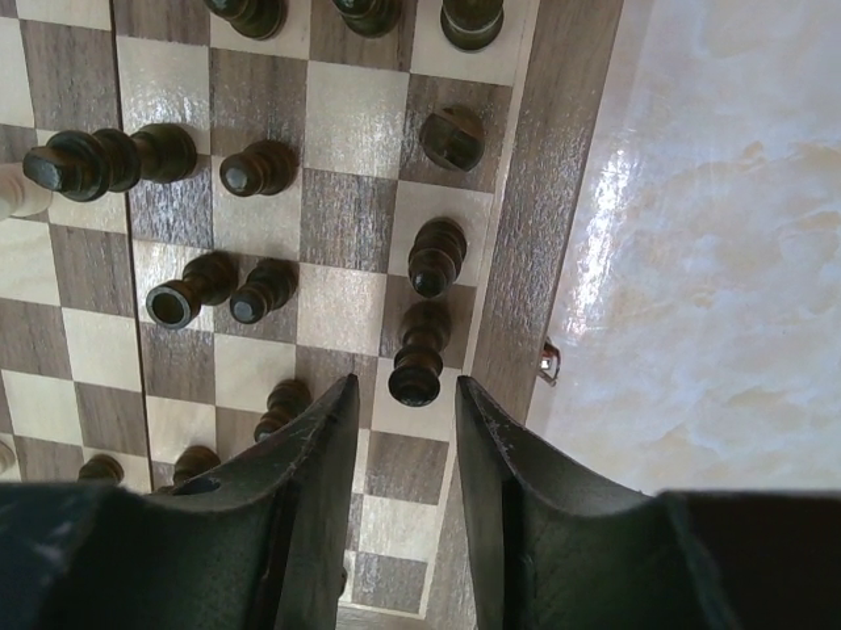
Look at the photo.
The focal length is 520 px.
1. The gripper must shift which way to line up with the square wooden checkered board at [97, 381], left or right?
left
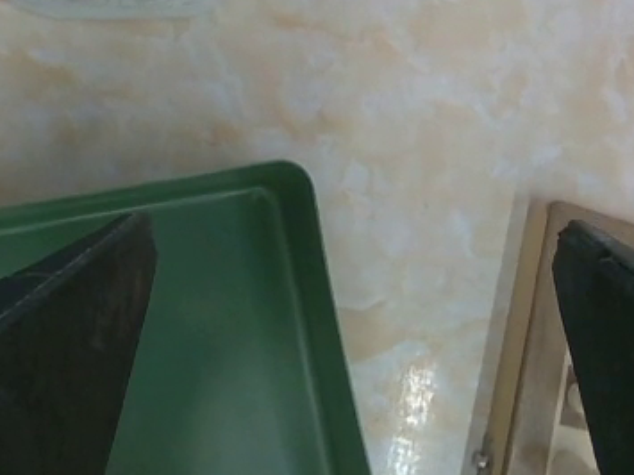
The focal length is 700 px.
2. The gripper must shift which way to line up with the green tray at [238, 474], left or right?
left
